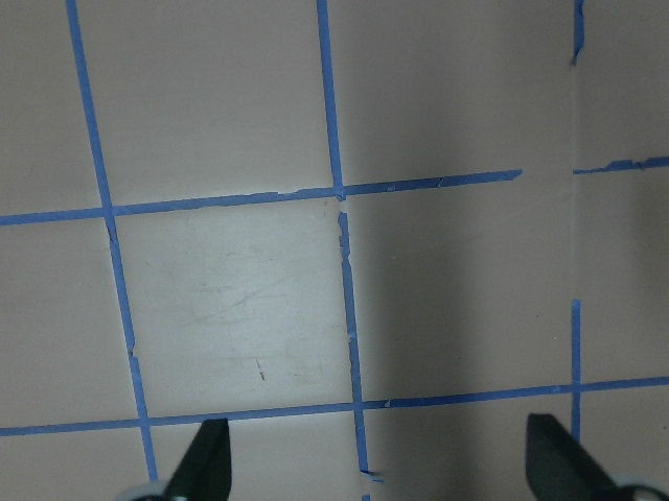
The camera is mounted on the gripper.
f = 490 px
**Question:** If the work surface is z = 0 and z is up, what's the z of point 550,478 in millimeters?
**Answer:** 390

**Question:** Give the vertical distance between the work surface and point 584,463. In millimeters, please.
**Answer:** 398

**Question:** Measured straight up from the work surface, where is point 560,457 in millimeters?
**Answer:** 393

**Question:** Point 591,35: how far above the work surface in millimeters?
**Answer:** 0

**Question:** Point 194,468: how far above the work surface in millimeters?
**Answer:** 394

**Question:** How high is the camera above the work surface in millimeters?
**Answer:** 493

